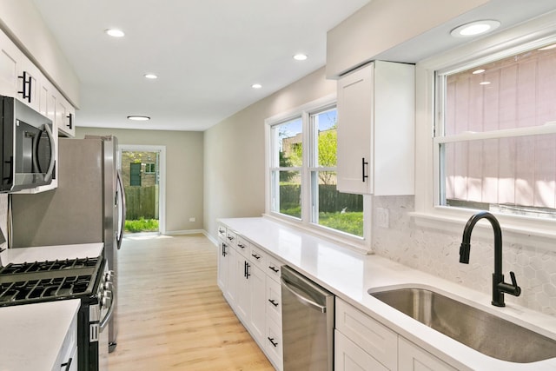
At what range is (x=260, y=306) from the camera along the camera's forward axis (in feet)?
9.59

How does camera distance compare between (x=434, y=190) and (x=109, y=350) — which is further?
(x=109, y=350)

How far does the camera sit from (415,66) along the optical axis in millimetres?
2217

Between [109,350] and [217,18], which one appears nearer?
[217,18]

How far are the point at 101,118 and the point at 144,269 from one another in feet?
9.87

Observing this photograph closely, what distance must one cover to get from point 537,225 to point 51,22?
9.92ft

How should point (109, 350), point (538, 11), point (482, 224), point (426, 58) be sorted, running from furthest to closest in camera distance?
point (109, 350), point (426, 58), point (482, 224), point (538, 11)

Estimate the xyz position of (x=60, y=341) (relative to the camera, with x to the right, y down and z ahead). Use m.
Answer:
(-0.79, 0.57, 1.33)

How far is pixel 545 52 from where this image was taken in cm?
159

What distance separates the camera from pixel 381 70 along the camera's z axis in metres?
2.14

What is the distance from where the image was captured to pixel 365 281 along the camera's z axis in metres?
1.96

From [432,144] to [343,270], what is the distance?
0.90 meters

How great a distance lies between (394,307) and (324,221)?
1.65 meters

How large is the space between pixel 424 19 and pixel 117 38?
2.16m

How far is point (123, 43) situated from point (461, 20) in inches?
93.3

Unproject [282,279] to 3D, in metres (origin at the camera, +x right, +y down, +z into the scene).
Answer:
(0.03, 0.62, 2.41)

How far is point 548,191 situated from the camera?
5.15 ft

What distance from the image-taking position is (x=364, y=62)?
2.20 m

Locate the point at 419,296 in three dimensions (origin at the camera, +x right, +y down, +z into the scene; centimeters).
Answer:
(74, 58, 191)

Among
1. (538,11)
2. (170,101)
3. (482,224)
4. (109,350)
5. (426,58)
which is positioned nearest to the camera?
(538,11)

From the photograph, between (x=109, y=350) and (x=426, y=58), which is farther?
(x=109, y=350)

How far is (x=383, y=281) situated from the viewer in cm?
194

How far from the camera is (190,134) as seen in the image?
344 inches
